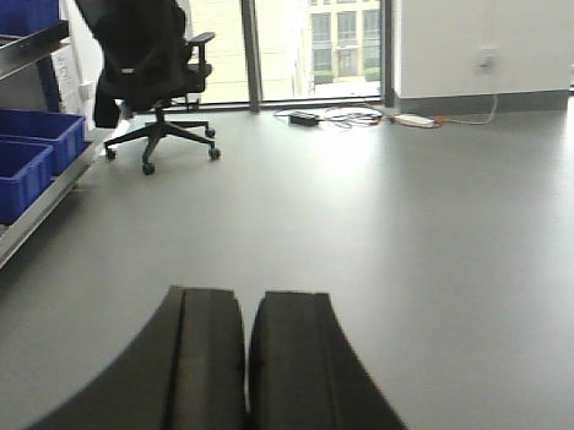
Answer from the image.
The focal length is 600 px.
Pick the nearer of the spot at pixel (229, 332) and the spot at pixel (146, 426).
spot at pixel (146, 426)
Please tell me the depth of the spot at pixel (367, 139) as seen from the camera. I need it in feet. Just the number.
10.4
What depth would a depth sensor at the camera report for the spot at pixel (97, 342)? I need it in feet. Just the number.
5.6
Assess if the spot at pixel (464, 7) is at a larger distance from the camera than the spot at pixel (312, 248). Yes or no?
yes
